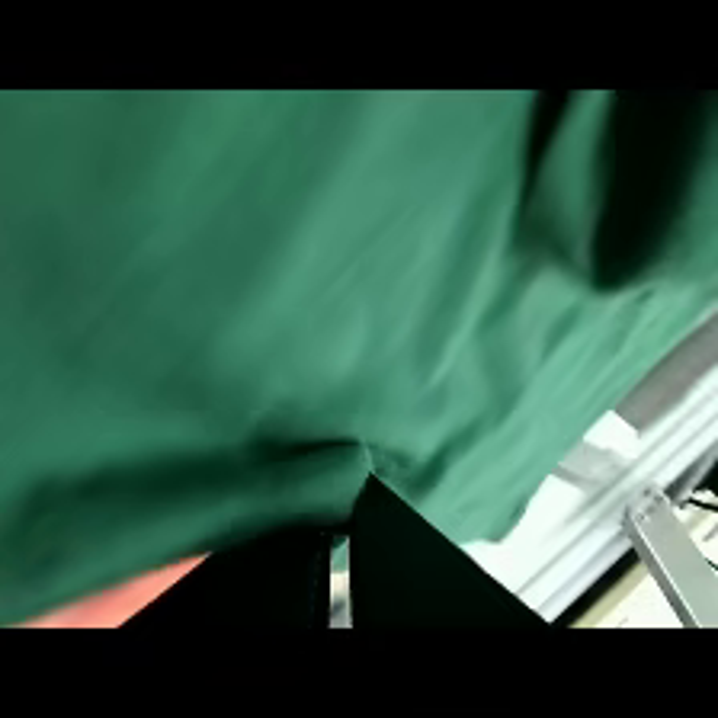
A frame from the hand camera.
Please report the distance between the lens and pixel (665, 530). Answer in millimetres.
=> It's 500 millimetres away.
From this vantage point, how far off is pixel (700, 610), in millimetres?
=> Around 464 millimetres.
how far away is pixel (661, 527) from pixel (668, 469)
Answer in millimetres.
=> Somewhere around 39 millimetres.
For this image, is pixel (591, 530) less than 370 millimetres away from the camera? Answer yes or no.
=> no
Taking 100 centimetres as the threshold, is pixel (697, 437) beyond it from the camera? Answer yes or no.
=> no
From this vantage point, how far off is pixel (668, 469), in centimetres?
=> Estimated at 51.2 centimetres.
